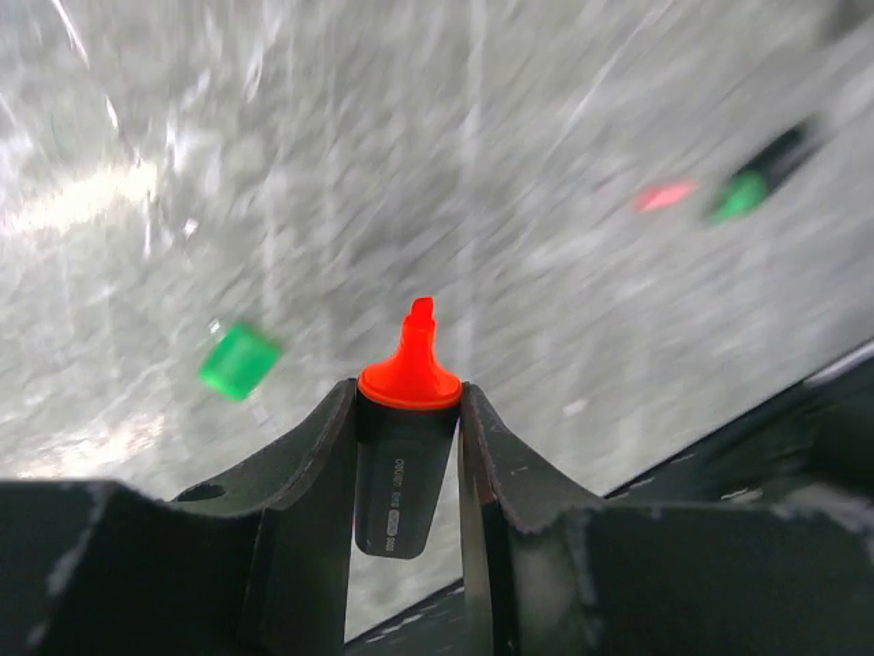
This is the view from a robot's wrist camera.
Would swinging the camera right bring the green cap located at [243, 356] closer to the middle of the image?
no
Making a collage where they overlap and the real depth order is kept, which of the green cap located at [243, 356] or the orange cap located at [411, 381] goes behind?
the green cap
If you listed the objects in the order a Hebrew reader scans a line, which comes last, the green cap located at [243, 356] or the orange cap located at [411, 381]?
the green cap
